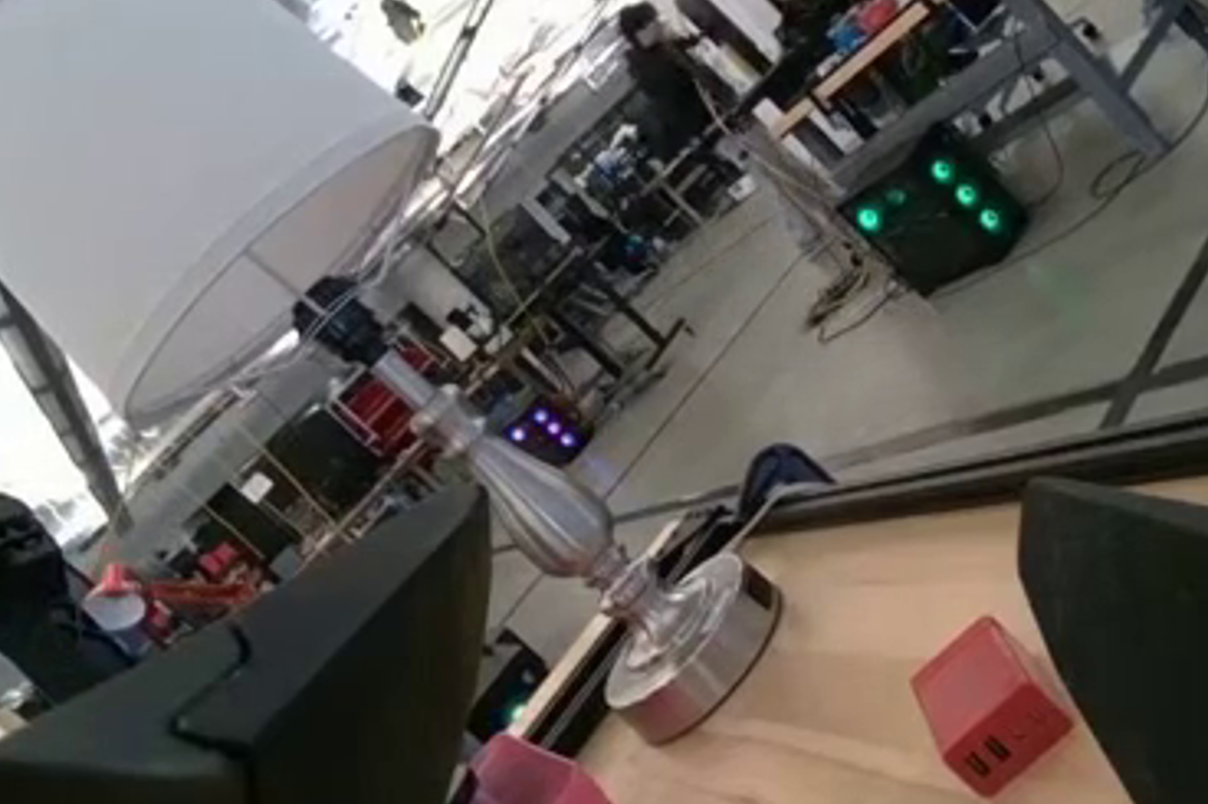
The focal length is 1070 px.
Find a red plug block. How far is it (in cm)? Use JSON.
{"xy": [996, 720], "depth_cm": 39.2}
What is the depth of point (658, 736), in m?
0.658
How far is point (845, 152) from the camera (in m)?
3.627
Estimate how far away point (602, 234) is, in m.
5.084
